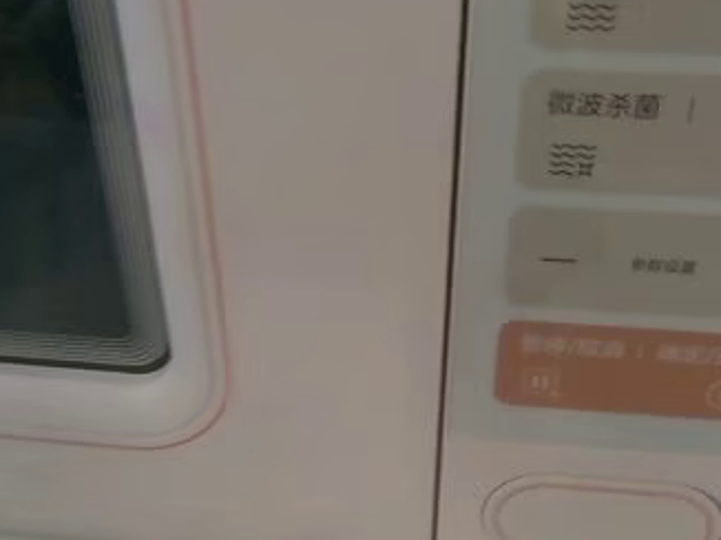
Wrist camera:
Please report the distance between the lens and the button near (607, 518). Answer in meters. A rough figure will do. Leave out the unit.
0.21
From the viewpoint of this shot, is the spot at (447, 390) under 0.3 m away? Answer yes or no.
yes
